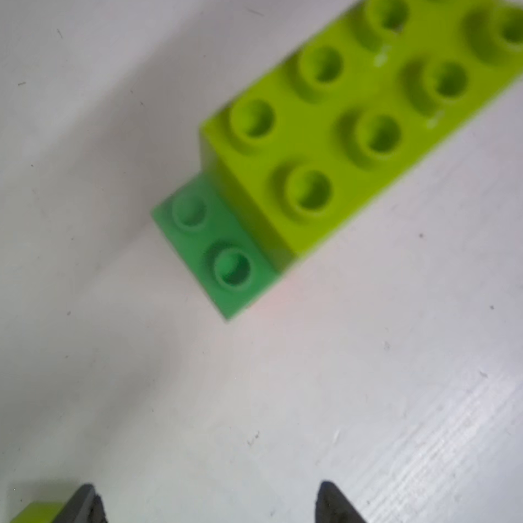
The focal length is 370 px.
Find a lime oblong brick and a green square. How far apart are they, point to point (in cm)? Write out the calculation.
Lime oblong brick: at (312, 140), depth ≈ 7.1 cm
Green square: at (217, 250), depth ≈ 8.6 cm
Gap across the image ≈ 2.5 cm
Depth gap = 8.6 − 7.1 = 1.5 cm
Total distance = √(gap across the image² + depth gap²) = √(2.5² + 1.5²) = 2.9 cm
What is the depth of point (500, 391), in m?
0.176
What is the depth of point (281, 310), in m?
0.182
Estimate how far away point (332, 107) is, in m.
0.071
